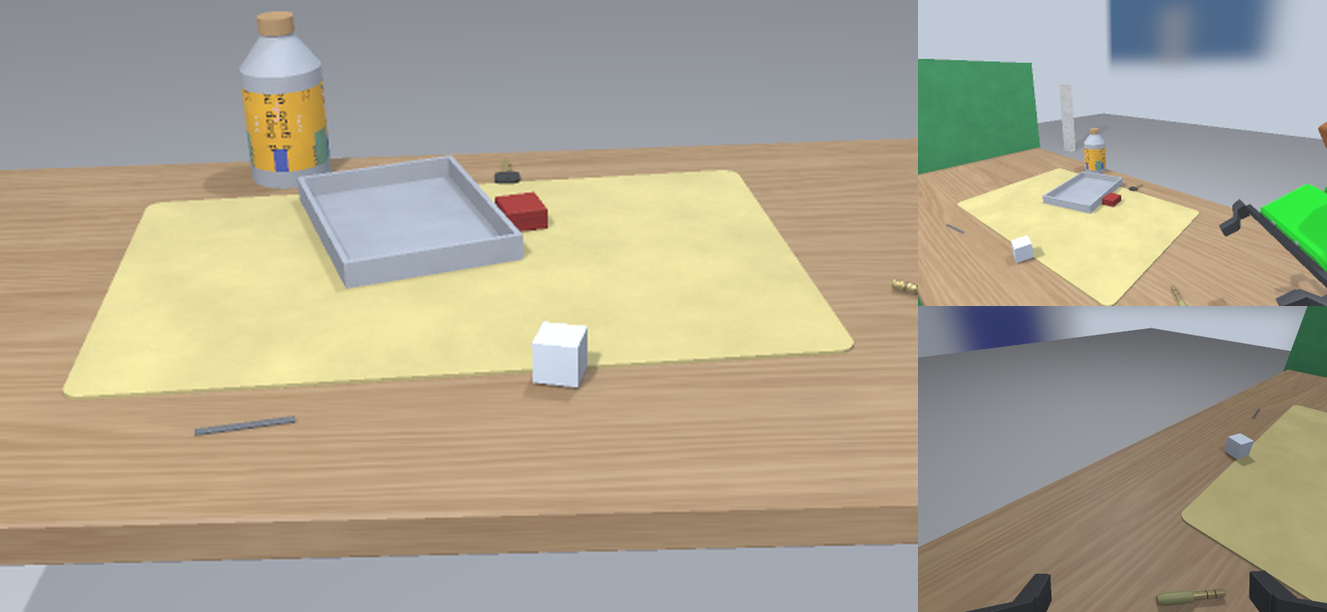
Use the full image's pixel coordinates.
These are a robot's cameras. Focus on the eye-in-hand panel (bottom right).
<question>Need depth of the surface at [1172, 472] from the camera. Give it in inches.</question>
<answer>The surface at [1172, 472] sits about 15.0 inches away.</answer>
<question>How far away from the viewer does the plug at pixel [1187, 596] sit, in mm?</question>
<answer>About 221 millimetres.</answer>
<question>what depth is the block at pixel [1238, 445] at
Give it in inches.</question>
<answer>Roughly 15.6 inches from the viewpoint.</answer>
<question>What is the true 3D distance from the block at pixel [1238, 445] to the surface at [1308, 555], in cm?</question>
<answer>Roughly 18.0 centimetres in a straight line.</answer>
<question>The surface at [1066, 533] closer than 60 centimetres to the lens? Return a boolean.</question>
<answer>true</answer>
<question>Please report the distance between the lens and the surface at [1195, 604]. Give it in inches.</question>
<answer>Approximately 8.8 inches.</answer>
